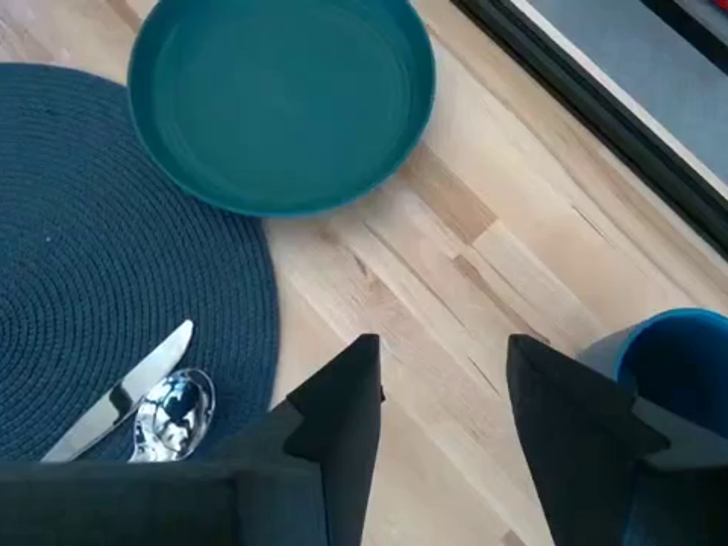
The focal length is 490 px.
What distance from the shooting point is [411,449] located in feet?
0.999

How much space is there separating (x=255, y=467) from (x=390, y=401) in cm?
28.2

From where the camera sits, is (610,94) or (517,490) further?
(610,94)

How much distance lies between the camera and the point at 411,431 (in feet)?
1.007

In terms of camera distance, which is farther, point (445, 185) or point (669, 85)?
point (669, 85)

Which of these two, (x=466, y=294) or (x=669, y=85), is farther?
(x=669, y=85)

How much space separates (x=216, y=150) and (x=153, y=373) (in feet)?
0.499

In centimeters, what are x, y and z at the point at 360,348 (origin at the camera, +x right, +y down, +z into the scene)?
(-0.1, 1.5, 9.8)

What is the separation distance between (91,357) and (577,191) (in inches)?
13.34

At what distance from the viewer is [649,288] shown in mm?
321

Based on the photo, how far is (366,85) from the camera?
354mm

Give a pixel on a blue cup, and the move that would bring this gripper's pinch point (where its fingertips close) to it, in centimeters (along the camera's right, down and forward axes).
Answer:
(706, 384), offset (16.5, 4.1, 14.2)

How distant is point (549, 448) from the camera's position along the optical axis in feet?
0.267

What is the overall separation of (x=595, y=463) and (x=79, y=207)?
14.22 inches

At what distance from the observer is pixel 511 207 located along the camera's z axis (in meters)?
0.338

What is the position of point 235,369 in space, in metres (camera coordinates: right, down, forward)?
(-0.079, 0.060, 0.316)

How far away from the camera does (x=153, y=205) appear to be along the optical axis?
342mm

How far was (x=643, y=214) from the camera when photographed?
334mm
